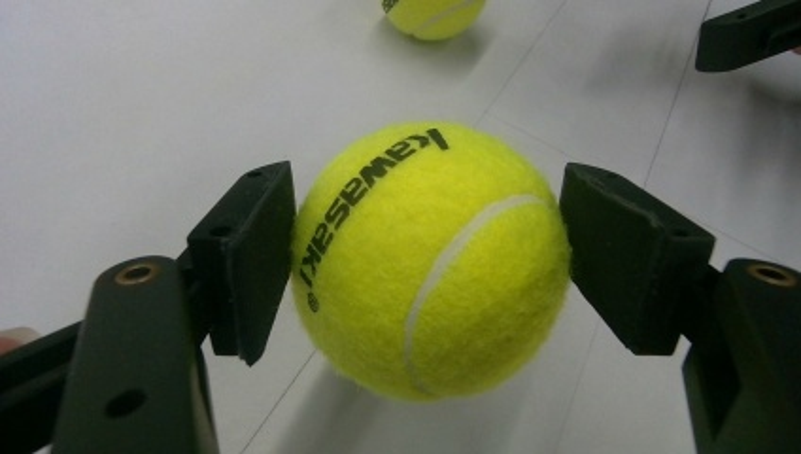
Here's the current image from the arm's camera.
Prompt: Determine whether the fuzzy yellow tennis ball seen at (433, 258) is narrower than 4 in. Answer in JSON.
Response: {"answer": true}

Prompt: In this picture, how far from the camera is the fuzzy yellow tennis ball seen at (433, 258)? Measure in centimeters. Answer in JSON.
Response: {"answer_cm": 6.6}

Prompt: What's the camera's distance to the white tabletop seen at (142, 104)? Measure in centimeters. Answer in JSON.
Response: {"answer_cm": 20.3}

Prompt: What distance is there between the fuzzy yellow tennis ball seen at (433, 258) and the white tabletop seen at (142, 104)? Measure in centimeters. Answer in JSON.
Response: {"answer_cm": 20.3}

